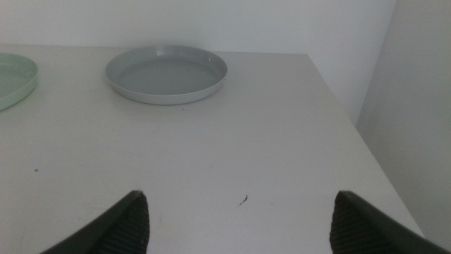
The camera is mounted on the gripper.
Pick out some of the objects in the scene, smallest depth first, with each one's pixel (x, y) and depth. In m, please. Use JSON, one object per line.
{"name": "light green round tray", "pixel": [18, 73], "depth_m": 0.503}
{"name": "gray round tray", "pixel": [156, 75], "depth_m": 0.521}

